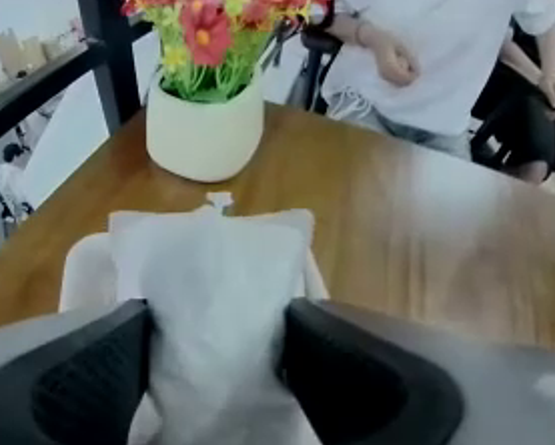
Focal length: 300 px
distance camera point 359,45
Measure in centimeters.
~55.9 cm
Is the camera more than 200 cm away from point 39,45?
yes
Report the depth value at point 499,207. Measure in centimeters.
~31.1 cm
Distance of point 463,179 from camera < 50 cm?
yes
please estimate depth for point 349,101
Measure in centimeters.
~70.8 cm
